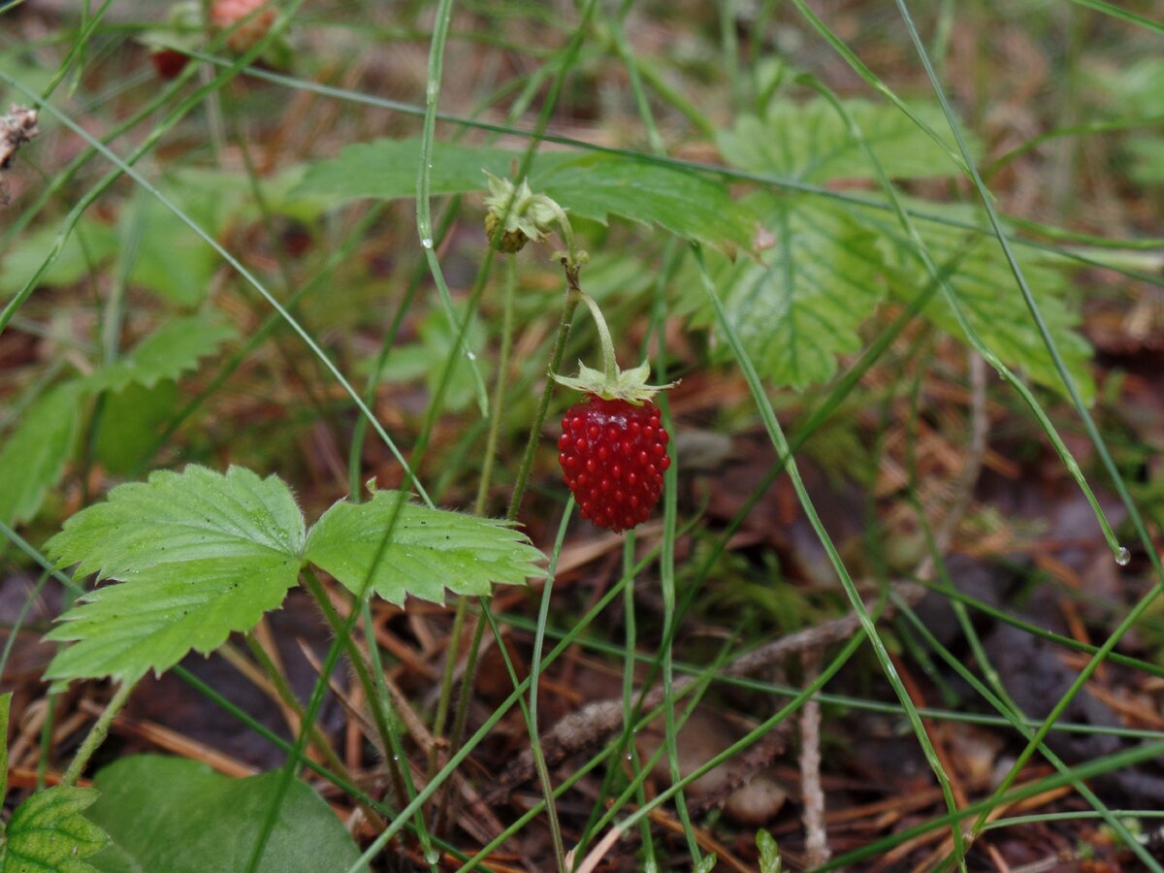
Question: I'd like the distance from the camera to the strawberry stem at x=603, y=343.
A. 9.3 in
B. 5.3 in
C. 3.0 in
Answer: B

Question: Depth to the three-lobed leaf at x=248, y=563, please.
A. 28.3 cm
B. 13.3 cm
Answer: B

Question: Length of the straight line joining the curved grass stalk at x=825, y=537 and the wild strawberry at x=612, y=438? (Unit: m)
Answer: 0.022 m

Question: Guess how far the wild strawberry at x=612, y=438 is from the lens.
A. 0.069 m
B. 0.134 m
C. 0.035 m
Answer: B

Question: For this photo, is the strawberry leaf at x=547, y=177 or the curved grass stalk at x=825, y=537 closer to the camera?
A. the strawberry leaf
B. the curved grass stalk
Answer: B

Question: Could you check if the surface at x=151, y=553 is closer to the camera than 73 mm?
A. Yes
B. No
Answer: B

